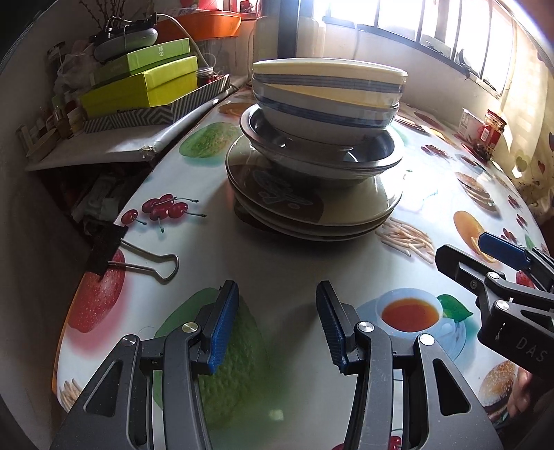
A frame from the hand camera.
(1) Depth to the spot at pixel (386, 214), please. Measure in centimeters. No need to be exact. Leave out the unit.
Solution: 13
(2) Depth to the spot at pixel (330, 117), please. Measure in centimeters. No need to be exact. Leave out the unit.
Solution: 10
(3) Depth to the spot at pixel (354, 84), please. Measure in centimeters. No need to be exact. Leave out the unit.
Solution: 8
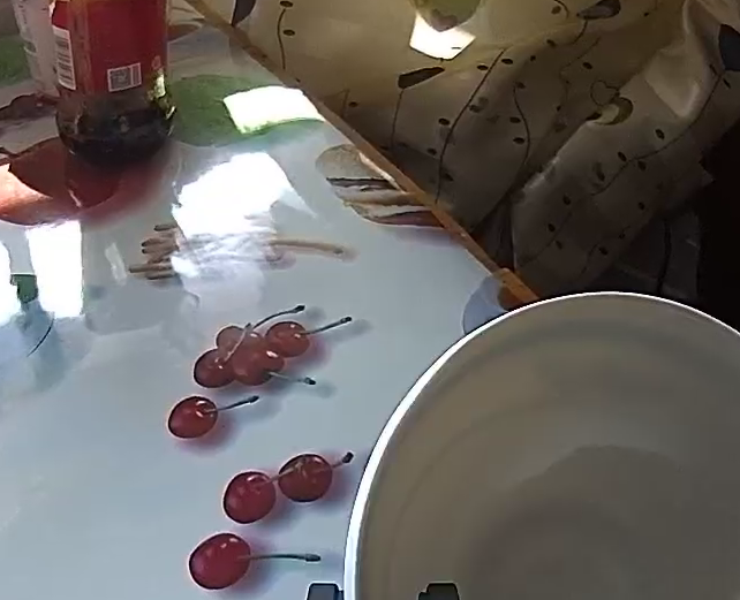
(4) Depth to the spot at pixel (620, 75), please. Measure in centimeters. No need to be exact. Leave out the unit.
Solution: 51
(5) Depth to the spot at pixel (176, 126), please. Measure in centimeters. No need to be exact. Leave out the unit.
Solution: 39
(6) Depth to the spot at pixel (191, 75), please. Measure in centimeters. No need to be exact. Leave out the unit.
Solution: 43
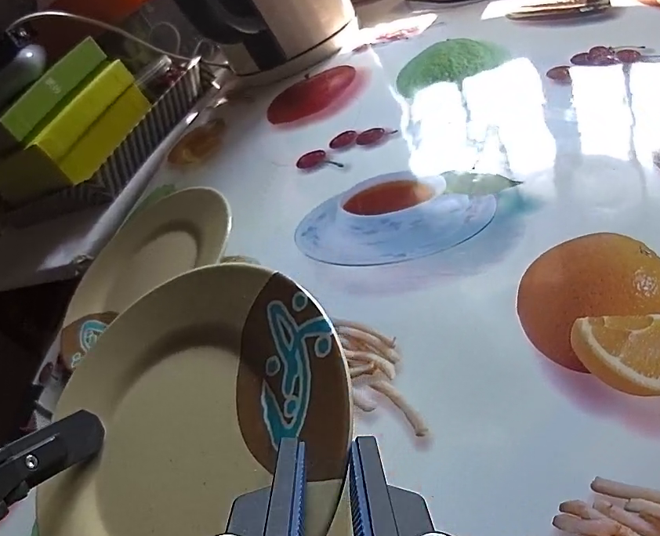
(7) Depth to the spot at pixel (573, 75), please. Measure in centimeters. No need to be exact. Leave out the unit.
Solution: 26
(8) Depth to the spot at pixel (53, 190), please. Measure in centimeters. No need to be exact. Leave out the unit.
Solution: 50
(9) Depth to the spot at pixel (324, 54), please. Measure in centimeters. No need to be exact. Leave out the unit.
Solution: 43
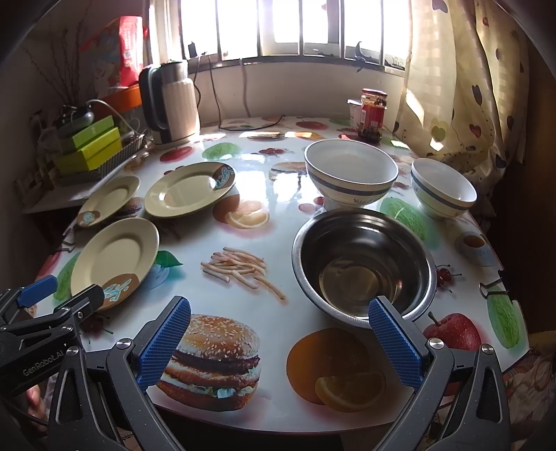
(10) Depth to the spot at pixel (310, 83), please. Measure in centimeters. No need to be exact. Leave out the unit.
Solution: 58
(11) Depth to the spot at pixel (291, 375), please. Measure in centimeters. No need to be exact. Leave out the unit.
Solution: 13
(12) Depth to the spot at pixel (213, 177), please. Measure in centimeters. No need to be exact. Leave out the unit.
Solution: 32
